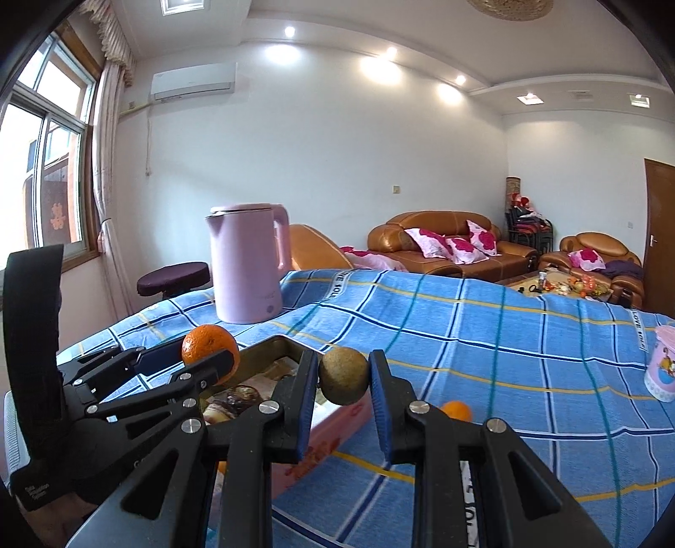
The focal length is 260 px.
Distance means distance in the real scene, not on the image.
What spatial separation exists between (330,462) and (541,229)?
13.213 feet

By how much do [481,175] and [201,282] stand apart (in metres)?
3.83

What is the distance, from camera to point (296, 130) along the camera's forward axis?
209.9 centimetres

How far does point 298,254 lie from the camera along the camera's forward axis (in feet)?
4.03

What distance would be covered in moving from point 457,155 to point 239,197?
9.268 ft

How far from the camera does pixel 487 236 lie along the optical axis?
2.73 metres

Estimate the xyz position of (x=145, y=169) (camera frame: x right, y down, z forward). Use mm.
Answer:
(-1715, -1061, 1607)

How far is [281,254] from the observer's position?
1.832 feet

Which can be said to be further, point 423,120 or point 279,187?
point 423,120

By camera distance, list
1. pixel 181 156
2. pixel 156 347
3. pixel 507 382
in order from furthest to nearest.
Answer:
1. pixel 181 156
2. pixel 507 382
3. pixel 156 347

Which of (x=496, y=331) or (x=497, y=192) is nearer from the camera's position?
(x=496, y=331)

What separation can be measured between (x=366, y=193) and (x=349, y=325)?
95.07 inches

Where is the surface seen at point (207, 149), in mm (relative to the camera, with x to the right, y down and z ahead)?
(-1175, -1243, 1819)

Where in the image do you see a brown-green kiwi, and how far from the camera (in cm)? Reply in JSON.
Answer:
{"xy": [343, 376], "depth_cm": 10.7}

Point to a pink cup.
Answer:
(662, 363)

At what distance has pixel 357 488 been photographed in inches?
6.28

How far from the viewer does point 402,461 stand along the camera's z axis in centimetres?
6.3

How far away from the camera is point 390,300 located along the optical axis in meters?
0.45

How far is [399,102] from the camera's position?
241.1cm
